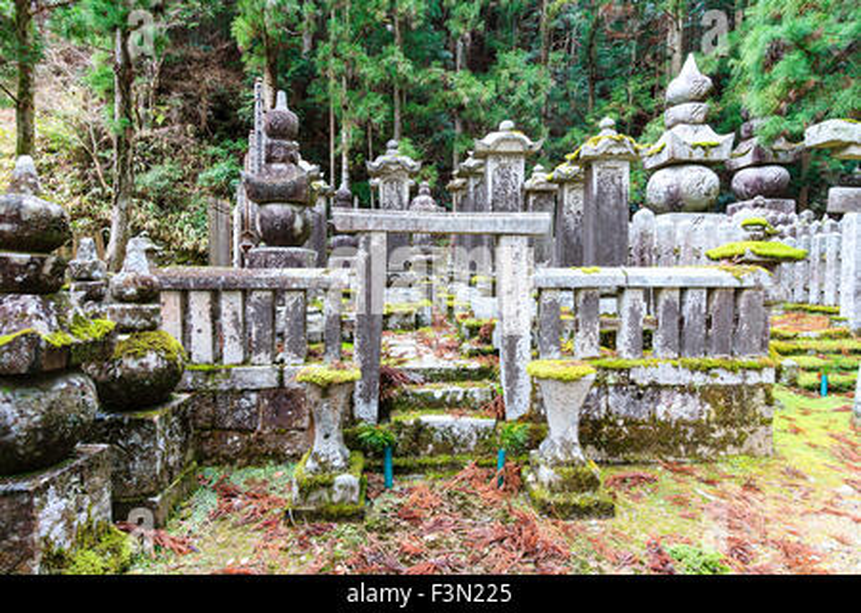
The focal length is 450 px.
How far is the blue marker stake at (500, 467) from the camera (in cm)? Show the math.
Endpoints: (501, 448), (500, 487)
Physical size ≈ 31.1 cm
Size in the image = √((501 − 500)² + (487 − 448)²) = 39 px
Depth = focal length × physical size ÷ size in the image = 450 × 31.1 ÷ 39 = 358.8 cm
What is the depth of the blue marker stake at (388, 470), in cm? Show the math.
Endpoints: (387, 445), (388, 489)
Physical size ≈ 34.7 cm
Size in the image = √((388 − 387)² + (489 − 445)²) = 44 px
Depth = focal length × physical size ÷ size in the image = 450 × 34.7 ÷ 44 = 354.9 cm
